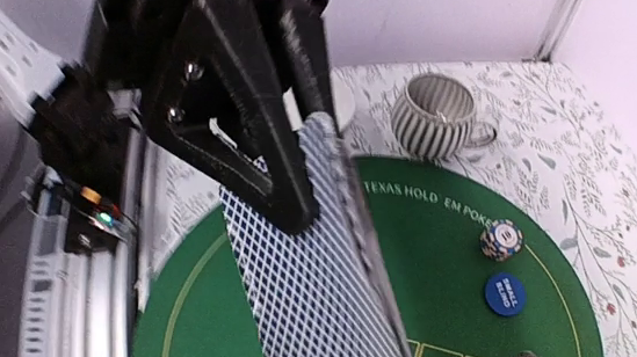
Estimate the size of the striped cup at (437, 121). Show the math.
Actual size: about 10.2 cm
Endpoints: (410, 81), (459, 152)
Size in the image = sqrt((459 - 410)^2 + (152 - 81)^2) = 86 px
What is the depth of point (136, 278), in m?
0.37
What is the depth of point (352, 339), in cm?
11.7
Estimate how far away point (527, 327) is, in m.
0.36
